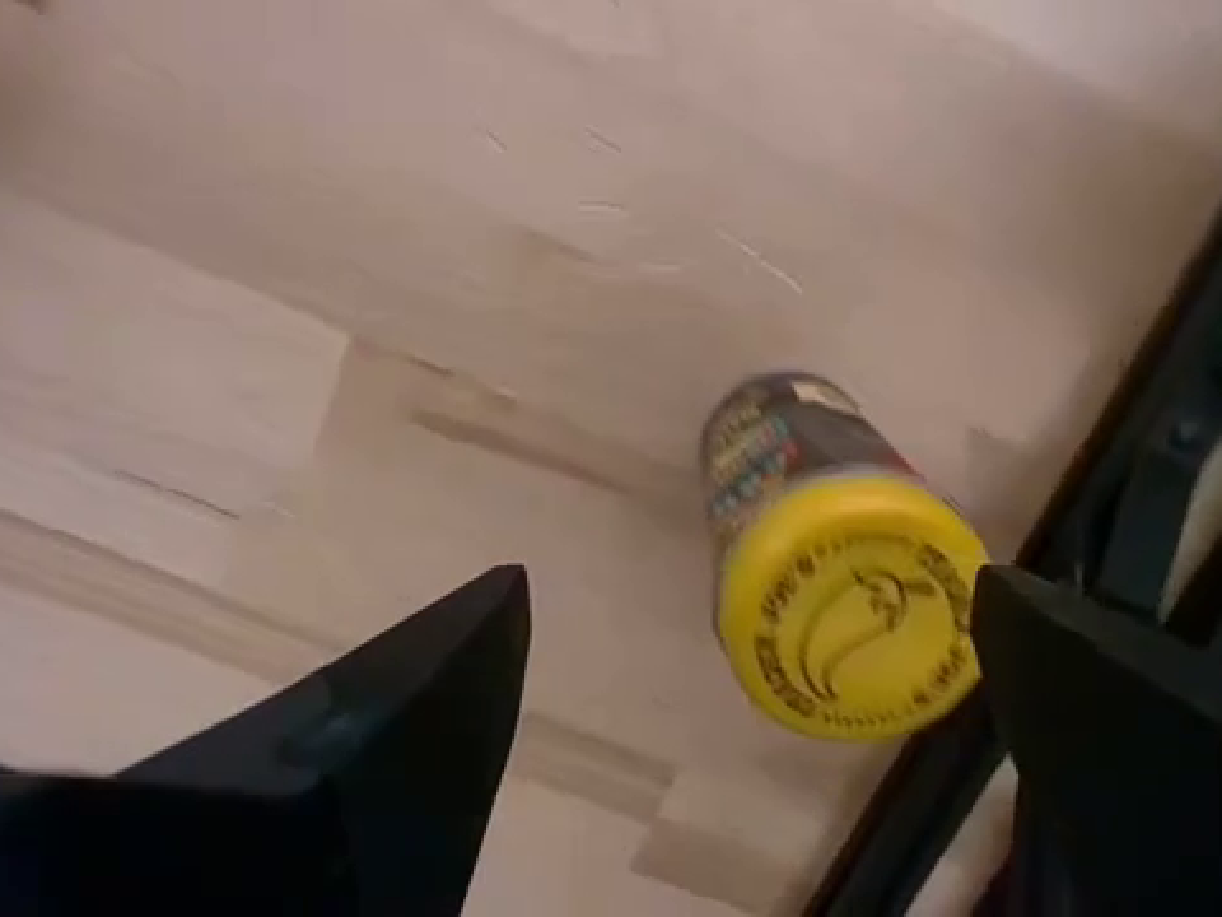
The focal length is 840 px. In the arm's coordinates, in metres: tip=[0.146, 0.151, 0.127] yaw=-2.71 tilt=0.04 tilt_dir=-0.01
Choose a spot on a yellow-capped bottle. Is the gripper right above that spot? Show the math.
Yellow-capped bottle: at (843, 599)
Going straight down, the gripper lands at: (738, 354)
Offset right in the picture ≈ 0.017 m
Offset up in the picture ≈ -0.022 m
Picture right, in the arm's axes = (cos(yaw), sin(yaw)) = (cos(-2.71), sin(-2.71)) = (-0.908, -0.418)
Picture up, in the arm's axes = (-sin(yaw), cos(yaw)) = (0.418, -0.908)
Move = offset right × picture right + offset up × picture up = 0.017 × (-0.908, -0.418) + (-0.022) × (0.418, -0.908) = (-0.025, 0.013) m
New position = tip + move = (0.146, 0.151) + (-0.025, 0.013) = (0.121, 0.164) m
Distance to move = √((-0.025)² + 0.013²) = 0.028 m
Lined up (within 0.02 m)? 0.028 ≥ 0.02, so no
